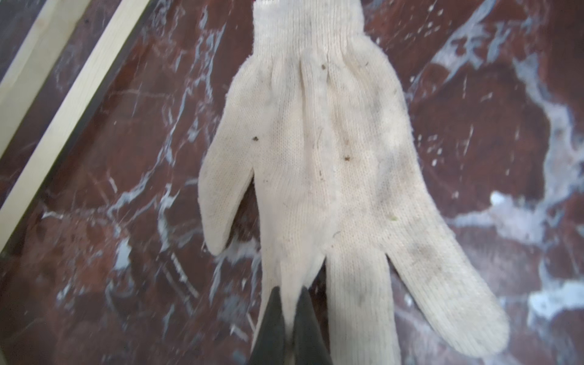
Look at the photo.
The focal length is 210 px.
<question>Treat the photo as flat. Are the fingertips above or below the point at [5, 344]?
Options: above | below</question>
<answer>above</answer>
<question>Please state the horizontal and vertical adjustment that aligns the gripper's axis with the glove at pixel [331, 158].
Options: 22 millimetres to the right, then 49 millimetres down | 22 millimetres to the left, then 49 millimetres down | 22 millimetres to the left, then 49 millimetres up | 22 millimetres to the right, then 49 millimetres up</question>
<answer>22 millimetres to the right, then 49 millimetres up</answer>
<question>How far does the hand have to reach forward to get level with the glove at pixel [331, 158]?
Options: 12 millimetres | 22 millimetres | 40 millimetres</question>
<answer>40 millimetres</answer>
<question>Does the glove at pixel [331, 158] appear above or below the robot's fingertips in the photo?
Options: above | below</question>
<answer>above</answer>
